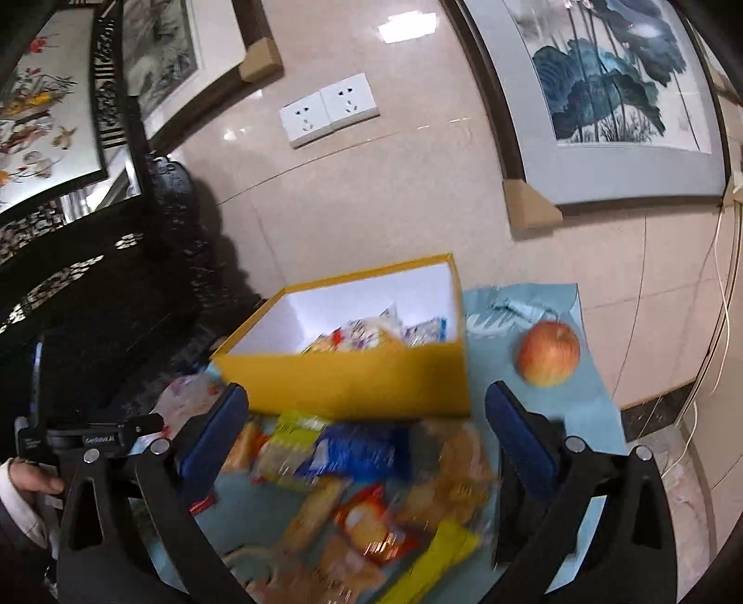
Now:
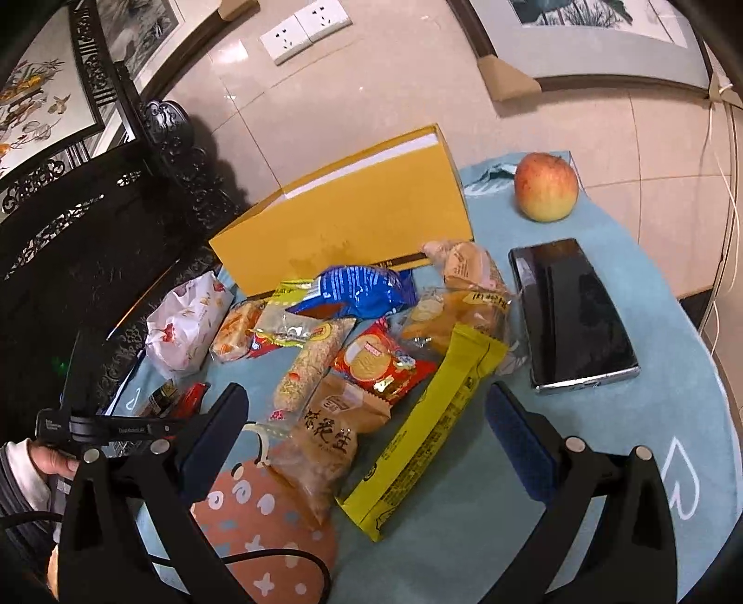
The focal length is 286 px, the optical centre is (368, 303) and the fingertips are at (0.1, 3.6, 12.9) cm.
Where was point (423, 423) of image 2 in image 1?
[404, 595]
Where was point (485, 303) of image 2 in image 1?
[469, 501]
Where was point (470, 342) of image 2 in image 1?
[450, 540]
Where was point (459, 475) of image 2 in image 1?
out of view
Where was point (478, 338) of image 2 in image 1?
[457, 534]
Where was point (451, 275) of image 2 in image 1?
[444, 464]
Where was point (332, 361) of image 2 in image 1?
[333, 514]
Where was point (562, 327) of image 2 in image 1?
[530, 508]
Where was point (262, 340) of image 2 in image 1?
[266, 472]
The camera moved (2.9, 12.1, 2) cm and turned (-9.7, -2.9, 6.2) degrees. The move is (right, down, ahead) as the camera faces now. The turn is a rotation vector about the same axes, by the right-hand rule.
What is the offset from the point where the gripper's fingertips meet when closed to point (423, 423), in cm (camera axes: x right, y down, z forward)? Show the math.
Same point in image 1: (404, 595)
Lens distortion: too large to triangulate
Depth by eye: about 13.9 cm
Right of the camera: about 2.9 cm
Down from the camera: about 6.3 cm
From the fingertips = (right, down, depth) - fingertips = (2.9, 6.3, 13.9) - (0.1, 3.6, 12.9) = (2.8, 2.7, 1.0) cm
Between the fingers? no
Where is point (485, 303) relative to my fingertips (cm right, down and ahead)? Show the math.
Same point in image 1: (469, 501)
Lens distortion: too large to triangulate
Depth by eye: about 19.0 cm
Right of the camera: about 8.3 cm
Down from the camera: about 0.0 cm
From the fingertips = (right, down, depth) - fingertips = (8.3, 0.0, 19.0) - (0.1, 3.6, 12.9) = (8.2, -3.6, 6.1) cm
Between the fingers? no
